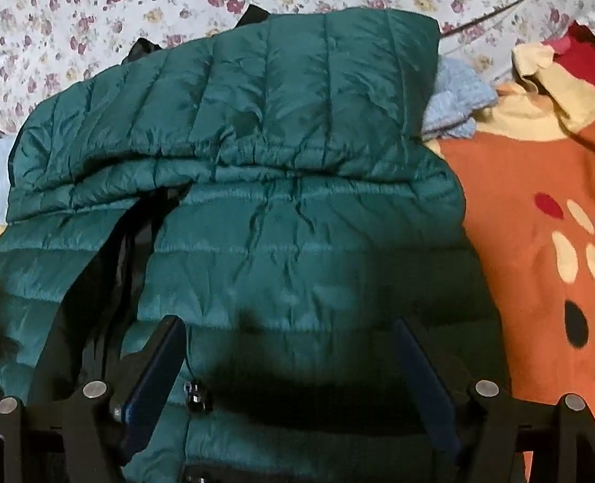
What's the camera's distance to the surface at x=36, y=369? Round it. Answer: approx. 14 centimeters
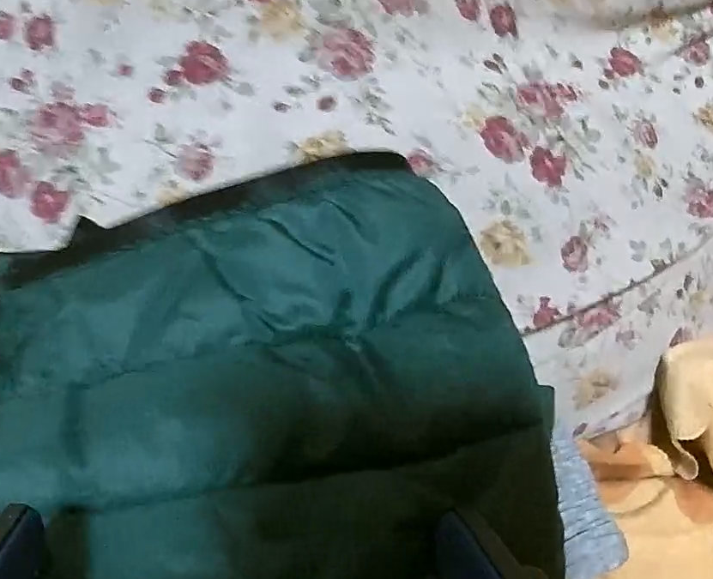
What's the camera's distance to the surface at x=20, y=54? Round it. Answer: approx. 22 centimeters
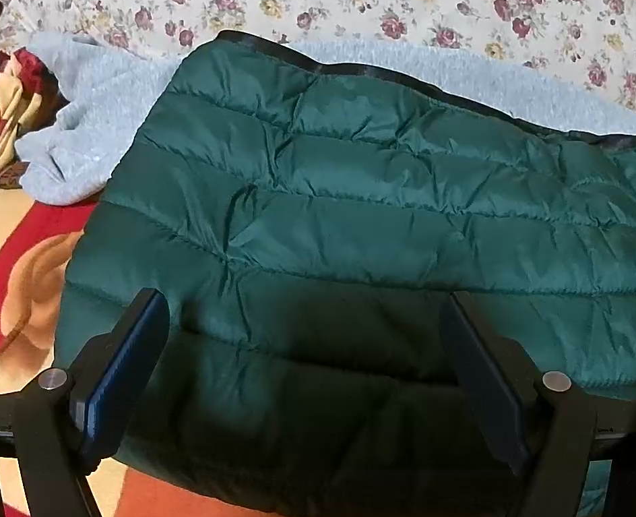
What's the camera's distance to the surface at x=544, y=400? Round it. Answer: approx. 7 centimeters
